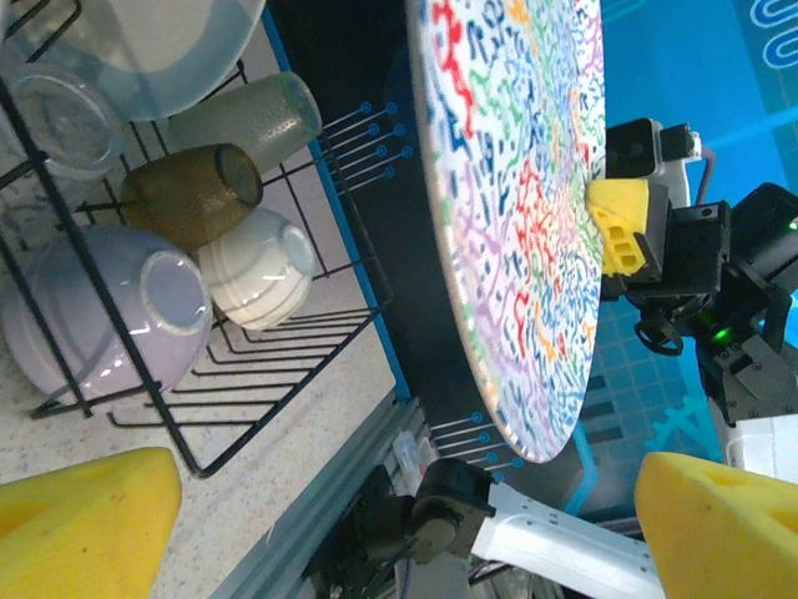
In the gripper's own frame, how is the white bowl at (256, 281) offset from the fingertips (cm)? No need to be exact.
left by 12 cm / down by 10 cm / forward by 29 cm

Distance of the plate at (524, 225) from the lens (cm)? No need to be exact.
about 16 cm

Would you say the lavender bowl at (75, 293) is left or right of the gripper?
left

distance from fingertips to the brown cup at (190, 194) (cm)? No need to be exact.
about 30 cm

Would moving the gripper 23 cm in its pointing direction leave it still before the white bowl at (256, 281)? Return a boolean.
true

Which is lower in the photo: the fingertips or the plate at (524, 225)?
the fingertips

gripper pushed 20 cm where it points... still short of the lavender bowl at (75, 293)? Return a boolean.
false

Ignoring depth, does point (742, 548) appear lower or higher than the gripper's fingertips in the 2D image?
lower

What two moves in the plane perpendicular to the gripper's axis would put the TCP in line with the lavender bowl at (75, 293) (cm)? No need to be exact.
left by 17 cm / down by 4 cm

